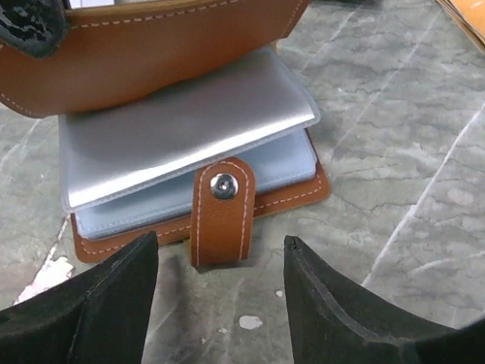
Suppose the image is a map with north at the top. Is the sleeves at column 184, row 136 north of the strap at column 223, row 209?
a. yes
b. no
a

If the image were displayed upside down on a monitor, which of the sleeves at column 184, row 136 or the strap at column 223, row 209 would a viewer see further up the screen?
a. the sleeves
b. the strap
b

